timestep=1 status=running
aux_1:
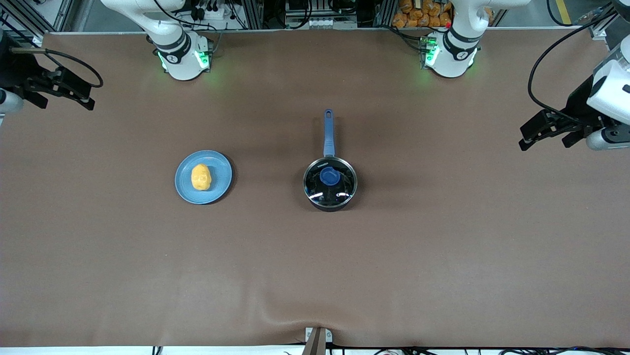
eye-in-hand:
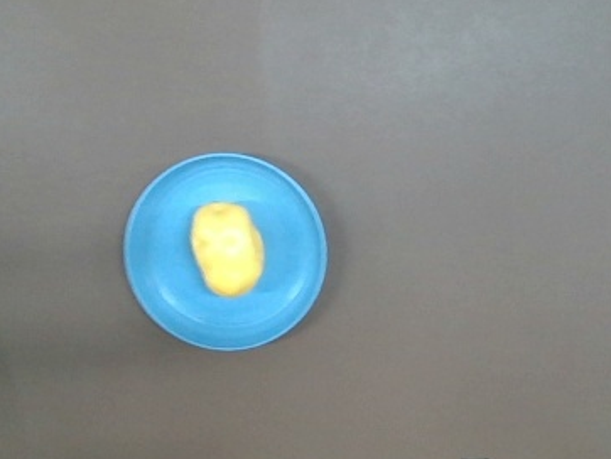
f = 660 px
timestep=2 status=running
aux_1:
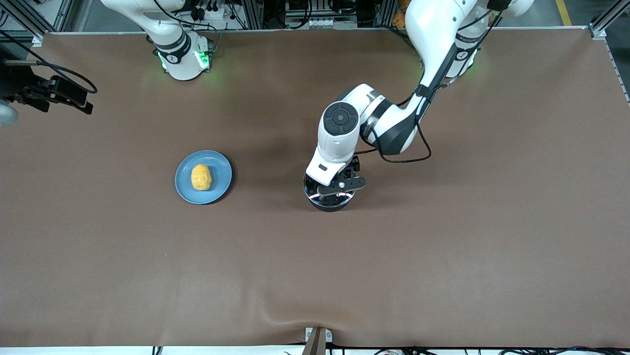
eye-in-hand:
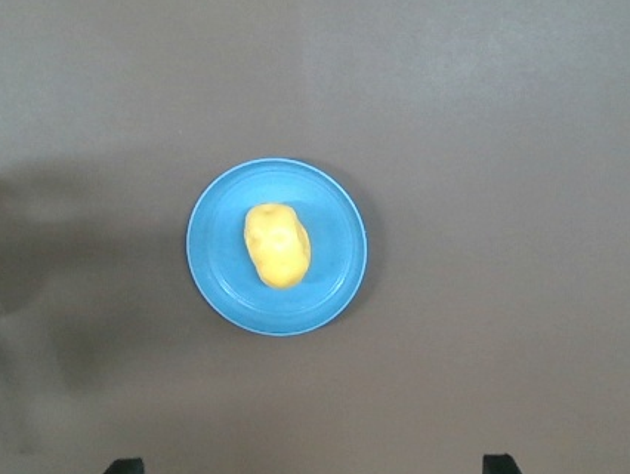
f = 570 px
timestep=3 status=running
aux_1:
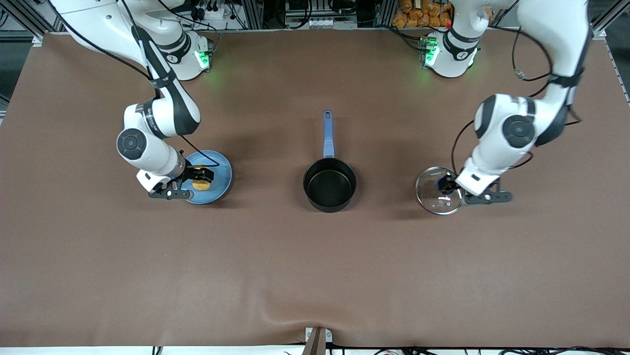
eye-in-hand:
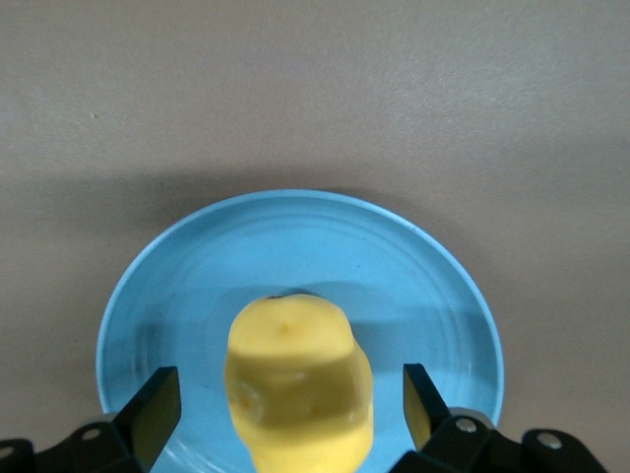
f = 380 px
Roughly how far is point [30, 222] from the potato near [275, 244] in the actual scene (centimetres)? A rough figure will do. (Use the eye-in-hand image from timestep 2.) 30
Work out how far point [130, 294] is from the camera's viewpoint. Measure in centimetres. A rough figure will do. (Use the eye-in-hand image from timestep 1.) 67
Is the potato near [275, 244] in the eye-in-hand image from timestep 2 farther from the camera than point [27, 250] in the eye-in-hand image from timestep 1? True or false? false
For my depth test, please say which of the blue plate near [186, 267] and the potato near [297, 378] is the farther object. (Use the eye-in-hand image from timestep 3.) blue plate
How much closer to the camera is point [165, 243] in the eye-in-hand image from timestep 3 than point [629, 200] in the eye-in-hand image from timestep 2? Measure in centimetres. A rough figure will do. 42
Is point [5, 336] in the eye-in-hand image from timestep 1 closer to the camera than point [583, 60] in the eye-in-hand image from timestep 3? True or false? false
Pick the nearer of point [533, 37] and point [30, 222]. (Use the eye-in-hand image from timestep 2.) point [533, 37]
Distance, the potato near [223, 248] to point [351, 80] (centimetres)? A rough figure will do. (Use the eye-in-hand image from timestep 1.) 20
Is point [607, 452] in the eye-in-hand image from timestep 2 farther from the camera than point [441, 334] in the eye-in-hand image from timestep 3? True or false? true
